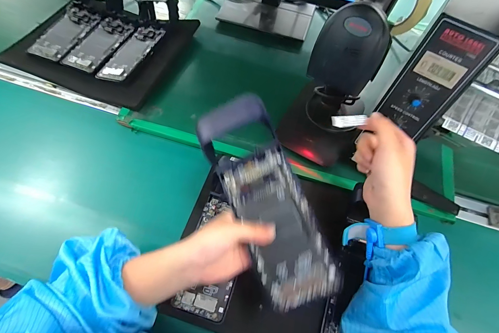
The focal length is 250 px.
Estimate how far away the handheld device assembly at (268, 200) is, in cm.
27.5
